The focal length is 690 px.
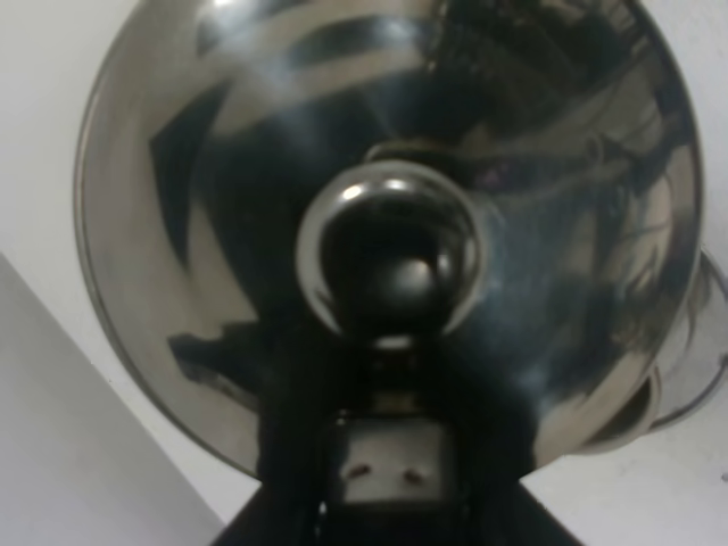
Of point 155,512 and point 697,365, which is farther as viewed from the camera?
point 155,512

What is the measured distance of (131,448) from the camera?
15.85 inches

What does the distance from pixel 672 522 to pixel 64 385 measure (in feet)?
1.03

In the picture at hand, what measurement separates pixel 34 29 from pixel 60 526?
255 mm

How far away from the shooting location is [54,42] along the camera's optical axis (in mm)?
270

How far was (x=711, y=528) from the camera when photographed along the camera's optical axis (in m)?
0.26

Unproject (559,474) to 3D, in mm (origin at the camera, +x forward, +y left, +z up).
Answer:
(282, -79, -83)

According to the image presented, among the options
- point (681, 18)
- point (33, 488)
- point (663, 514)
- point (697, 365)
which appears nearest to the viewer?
point (681, 18)

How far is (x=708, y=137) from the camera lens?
0.19m

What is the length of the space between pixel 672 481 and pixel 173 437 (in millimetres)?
248

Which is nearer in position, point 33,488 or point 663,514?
point 663,514

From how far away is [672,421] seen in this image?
23.8cm

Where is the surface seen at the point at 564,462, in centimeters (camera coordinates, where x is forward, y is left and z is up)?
(27.7, -8.0, -7.6)

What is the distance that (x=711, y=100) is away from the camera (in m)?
0.18

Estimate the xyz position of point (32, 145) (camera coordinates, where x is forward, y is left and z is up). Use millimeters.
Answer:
(307, 145, 55)

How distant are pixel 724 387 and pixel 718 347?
0.02 metres

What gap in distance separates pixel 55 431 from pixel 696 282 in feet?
1.10

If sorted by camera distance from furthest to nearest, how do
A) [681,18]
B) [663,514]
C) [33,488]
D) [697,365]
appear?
[33,488] > [663,514] > [697,365] > [681,18]

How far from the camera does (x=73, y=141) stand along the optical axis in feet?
0.97

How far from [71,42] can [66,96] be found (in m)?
0.03

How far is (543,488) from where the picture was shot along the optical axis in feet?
0.95

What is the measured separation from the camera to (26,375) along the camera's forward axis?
1.266 ft

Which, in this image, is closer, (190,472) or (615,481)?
(615,481)
